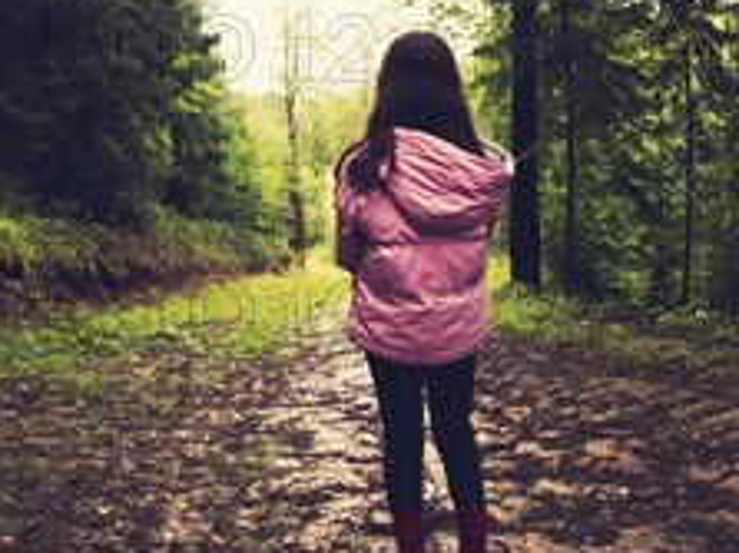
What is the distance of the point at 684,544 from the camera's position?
14.9 feet

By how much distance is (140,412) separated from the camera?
7.44 m

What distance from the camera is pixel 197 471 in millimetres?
5963

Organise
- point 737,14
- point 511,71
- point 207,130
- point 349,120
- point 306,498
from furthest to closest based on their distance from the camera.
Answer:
point 349,120
point 207,130
point 511,71
point 737,14
point 306,498

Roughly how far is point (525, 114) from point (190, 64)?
8.26m

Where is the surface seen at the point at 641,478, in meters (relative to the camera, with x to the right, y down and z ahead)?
(1.35, 0.99, 5.51)

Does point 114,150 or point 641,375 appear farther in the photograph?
point 114,150

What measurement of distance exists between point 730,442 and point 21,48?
13.6m

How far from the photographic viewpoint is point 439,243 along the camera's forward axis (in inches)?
162

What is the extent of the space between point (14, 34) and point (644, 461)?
13486mm

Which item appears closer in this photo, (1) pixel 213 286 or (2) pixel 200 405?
(2) pixel 200 405

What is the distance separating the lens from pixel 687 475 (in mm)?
5457

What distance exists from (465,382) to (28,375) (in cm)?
520

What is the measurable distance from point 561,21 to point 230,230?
40.1ft

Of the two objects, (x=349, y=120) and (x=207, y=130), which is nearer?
(x=207, y=130)

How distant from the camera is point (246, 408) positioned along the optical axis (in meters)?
7.74

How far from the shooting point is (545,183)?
17237 millimetres

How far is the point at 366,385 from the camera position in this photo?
8669 millimetres

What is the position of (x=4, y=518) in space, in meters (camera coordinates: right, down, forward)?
(-1.80, 1.17, 4.92)

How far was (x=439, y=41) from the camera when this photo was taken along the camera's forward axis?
4.21 meters

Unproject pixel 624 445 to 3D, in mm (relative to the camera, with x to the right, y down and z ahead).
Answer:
(1427, 931, 6172)

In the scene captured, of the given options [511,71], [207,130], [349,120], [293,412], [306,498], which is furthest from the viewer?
[349,120]

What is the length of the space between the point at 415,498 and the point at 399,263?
940mm
